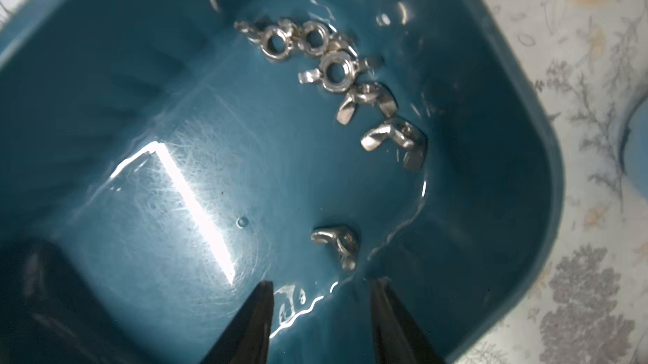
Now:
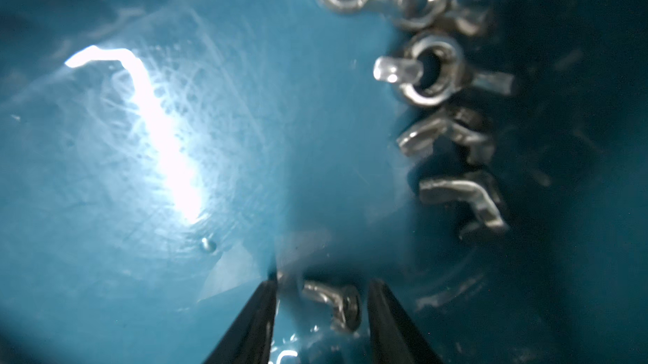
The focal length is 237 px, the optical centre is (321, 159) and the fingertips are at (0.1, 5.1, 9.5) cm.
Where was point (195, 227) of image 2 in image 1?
[232, 210]
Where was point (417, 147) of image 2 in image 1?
[345, 115]
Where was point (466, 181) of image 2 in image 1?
[384, 126]
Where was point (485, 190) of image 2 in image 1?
[395, 127]
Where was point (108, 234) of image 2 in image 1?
[181, 228]
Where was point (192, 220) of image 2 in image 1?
[229, 206]
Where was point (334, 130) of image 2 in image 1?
[298, 123]
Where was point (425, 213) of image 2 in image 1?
[376, 158]
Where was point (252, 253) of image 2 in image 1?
[271, 219]
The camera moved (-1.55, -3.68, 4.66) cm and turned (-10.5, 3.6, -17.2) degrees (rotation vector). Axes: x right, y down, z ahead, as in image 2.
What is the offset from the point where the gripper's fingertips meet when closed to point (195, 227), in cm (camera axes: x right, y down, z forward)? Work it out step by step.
Same point in image 1: (232, 210)
Lens distortion: small
Corrected for the turn = (232, 210) rotated by (10.5, -3.6, 17.2) degrees = (211, 136)
Shift in y = 136 - 227 = -91 px
Pixels from centre = 136 - 159 = -23 px
Depth = (focal length * move down - pixels from centre * move ahead) / shift = (237 * (-3.68) - (-23) * 4.66) / (-91) = (-872.16 - (-107.18)) / (-91) = -764.98 / (-91) = 8.4 cm
Right of the camera = (x - centre x) * depth / focal length = (195 - 321) * 8.4 / 237 = -4.5 cm
Down from the camera = (y - centre y) * depth / focal length = (227 - 159) * 8.4 / 237 = 2.4 cm
Offset = (right, down, depth) - fingertips = (-4.5, 2.4, 8.4) - (0.1, 5.1, 9.5) = (-4.6, -2.7, -1.1) cm
Between the fingers? no
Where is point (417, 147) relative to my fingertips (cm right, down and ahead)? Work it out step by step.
Same point in image 1: (345, 115)
Lens distortion: small
Corrected for the turn = (345, 115) rotated by (10.5, -3.6, 17.2) degrees = (350, 76)
Shift in y = 76 - 147 = -71 px
Pixels from centre = 76 - 159 = -83 px
Depth = (focal length * move down - pixels from centre * move ahead) / shift = (237 * (-3.68) - (-83) * 4.66) / (-71) = (-872.16 - (-386.78)) / (-71) = -485.38 / (-71) = 6.8 cm
Right of the camera = (x - centre x) * depth / focal length = (417 - 321) * 6.8 / 237 = 2.8 cm
Down from the camera = (y - centre y) * depth / focal length = (147 - 159) * 6.8 / 237 = -0.3 cm
Offset = (right, down, depth) - fingertips = (2.8, -0.3, 6.8) - (0.1, 5.1, 9.5) = (2.7, -5.4, -2.7) cm
Between the fingers? no
